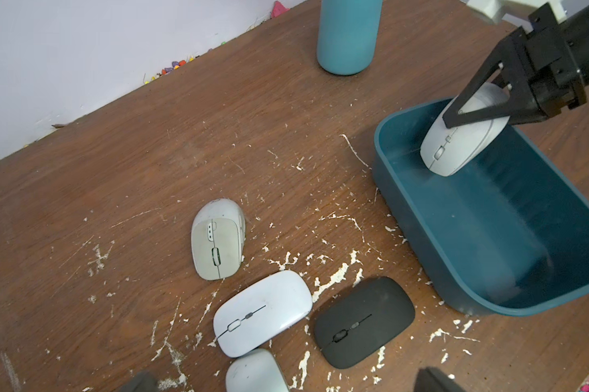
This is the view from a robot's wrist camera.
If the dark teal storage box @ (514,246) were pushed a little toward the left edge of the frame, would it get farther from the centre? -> No
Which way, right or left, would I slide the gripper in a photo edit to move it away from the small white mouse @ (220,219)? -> Right
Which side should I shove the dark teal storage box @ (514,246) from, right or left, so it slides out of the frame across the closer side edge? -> Left
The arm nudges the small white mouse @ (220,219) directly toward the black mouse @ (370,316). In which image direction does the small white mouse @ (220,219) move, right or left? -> Right
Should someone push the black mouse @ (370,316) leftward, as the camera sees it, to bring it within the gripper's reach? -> Yes
